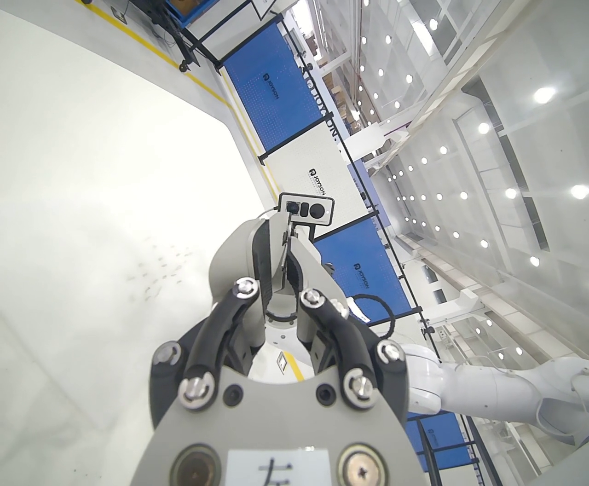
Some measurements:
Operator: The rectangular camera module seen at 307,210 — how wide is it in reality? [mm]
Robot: about 35 mm
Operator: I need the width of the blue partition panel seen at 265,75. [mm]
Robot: about 850 mm
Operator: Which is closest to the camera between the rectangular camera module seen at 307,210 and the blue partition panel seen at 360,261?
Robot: the rectangular camera module
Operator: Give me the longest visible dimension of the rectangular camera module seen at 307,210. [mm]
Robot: about 65 mm
